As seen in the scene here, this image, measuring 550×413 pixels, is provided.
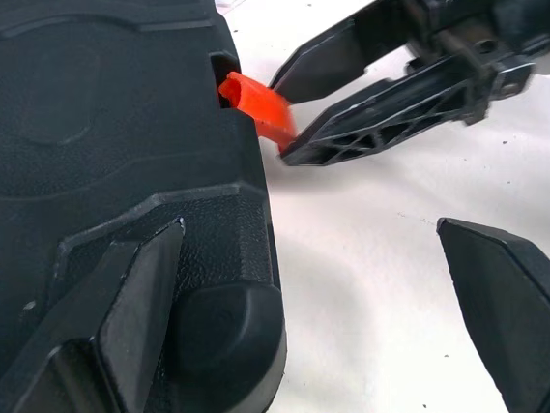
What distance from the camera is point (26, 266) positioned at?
98mm

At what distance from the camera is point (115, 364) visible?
6.3cm

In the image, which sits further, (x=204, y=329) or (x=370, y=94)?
(x=370, y=94)

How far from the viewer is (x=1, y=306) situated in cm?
9.2

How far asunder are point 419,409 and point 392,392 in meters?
0.01

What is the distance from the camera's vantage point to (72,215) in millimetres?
108

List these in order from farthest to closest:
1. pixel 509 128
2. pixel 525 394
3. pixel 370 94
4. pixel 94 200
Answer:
pixel 509 128
pixel 370 94
pixel 94 200
pixel 525 394

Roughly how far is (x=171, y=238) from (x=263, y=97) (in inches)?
3.33

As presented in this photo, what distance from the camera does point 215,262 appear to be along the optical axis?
0.10 meters

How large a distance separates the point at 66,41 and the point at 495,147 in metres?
0.23

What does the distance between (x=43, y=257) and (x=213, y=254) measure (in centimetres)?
4.4

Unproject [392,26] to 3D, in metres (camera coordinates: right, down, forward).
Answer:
(0.055, -0.084, 0.175)

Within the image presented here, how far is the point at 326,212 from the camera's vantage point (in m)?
0.19

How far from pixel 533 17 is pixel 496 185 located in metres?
0.09

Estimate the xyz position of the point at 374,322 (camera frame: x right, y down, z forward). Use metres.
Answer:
(0.040, 0.047, 0.153)

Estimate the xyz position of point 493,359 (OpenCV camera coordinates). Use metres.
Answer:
(0.046, 0.032, 0.078)

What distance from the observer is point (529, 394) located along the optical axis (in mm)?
67

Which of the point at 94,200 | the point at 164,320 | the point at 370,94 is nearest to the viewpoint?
the point at 164,320

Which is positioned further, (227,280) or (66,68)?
(66,68)

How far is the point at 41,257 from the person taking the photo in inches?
3.93

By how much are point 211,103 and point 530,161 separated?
0.615 feet

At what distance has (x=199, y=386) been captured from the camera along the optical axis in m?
0.09
